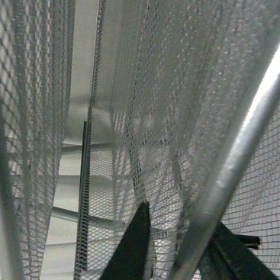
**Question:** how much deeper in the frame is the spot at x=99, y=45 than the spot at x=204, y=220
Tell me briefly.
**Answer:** 316 millimeters farther.

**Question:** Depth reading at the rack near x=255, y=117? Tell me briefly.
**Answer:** About 69 millimeters from the camera.

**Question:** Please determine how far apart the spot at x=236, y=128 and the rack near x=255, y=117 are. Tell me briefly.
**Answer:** Estimated: 5 millimeters.

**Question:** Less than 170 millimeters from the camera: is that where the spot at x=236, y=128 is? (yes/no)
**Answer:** yes

